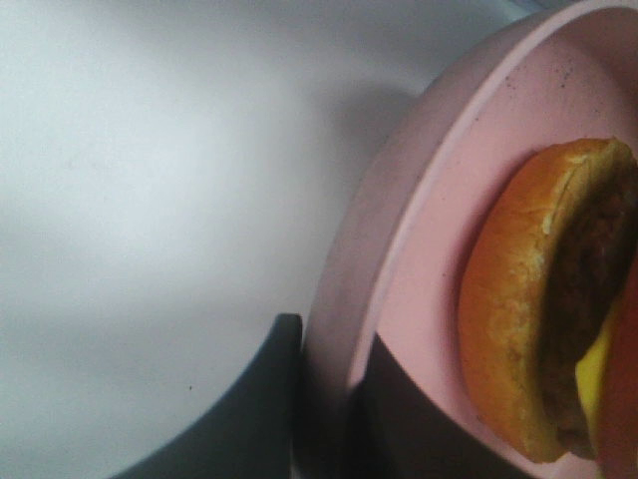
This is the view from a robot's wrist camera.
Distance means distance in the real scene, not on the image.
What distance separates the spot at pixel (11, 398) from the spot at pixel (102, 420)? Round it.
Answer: About 3 cm.
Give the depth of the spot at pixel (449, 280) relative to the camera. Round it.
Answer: Maybe 14 cm.
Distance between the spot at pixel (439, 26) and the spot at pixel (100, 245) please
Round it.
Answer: It's about 18 cm.
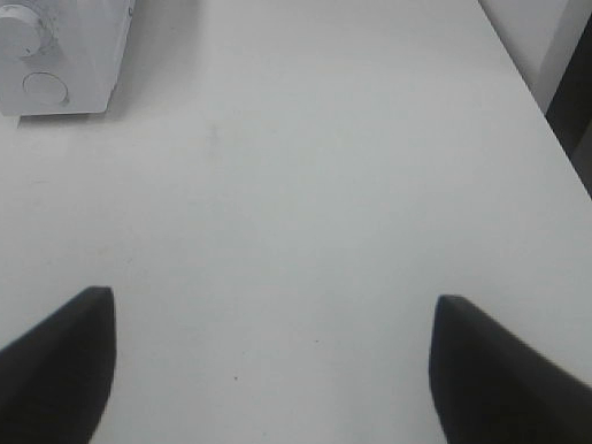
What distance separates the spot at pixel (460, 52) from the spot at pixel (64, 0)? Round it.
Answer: About 38 cm.
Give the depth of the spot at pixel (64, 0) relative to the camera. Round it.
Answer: Maybe 42 cm.
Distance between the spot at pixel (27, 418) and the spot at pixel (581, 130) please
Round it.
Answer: It's about 121 cm.
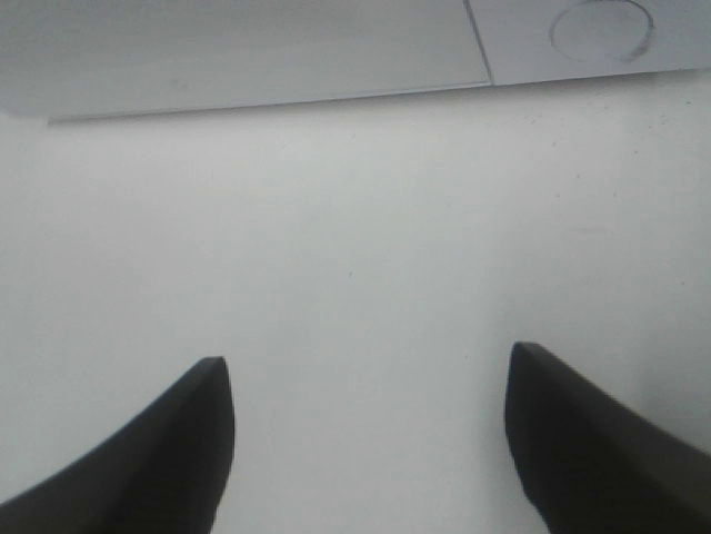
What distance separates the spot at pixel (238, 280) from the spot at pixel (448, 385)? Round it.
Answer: About 13 cm.
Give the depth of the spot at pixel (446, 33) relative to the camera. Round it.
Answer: Maybe 24 cm.
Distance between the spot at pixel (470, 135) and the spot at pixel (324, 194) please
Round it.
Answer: It's about 8 cm.
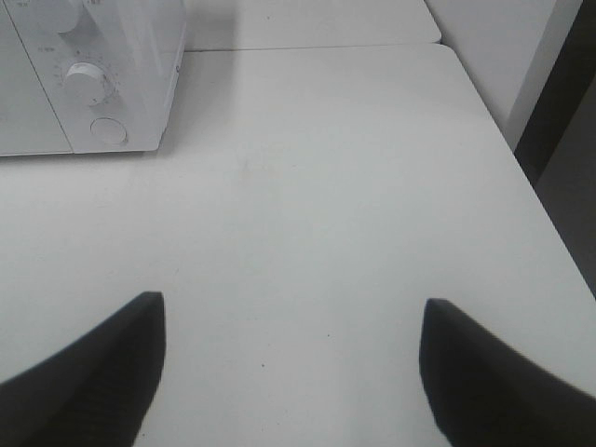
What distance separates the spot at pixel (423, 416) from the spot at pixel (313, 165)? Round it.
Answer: About 28 cm.
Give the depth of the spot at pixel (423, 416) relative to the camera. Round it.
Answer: Maybe 33 cm.
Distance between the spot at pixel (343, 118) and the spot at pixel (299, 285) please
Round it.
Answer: It's about 25 cm.
